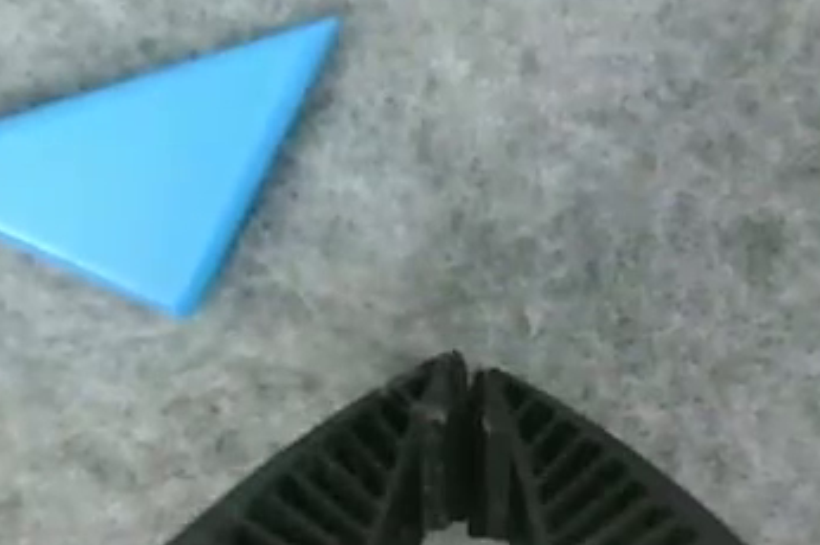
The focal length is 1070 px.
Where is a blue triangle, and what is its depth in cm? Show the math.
Location: (129, 159)
Edges: (97, 92), (165, 311)
Size in pixels = sqrt((165 - 97)**2 + (311 - 92)**2) = 229 px
True size ~ 2.3 cm
Distance from the camera = focal length * true size / size in pixels = 1070 * 2.3 / 229 = 10.7 cm
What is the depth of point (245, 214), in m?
0.11
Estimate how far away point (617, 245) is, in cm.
12.1
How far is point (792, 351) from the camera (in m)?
0.12
